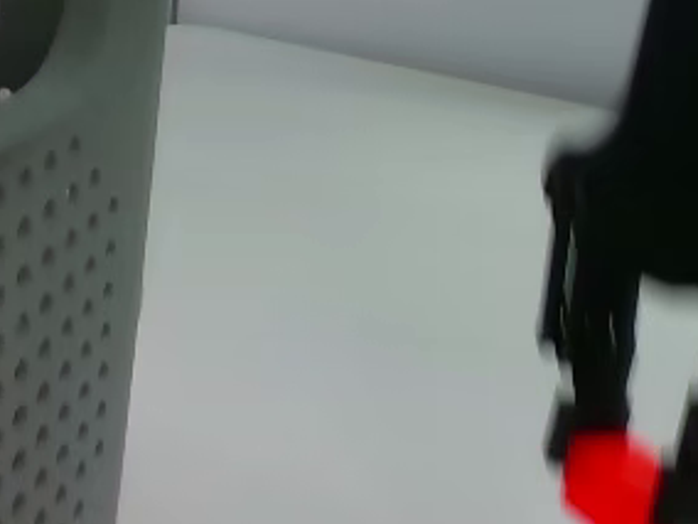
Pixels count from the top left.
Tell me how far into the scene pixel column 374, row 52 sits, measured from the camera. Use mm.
That's 890 mm.
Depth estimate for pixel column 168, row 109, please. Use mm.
Roughly 758 mm from the viewpoint.
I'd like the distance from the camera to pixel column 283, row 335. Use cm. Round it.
Approximately 54 cm.
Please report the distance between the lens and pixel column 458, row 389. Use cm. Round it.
Pixel column 458, row 389 sits about 52 cm away.
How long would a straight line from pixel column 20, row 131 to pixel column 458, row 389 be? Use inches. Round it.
Roughly 11 in in a straight line.
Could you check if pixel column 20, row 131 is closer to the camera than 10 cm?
No
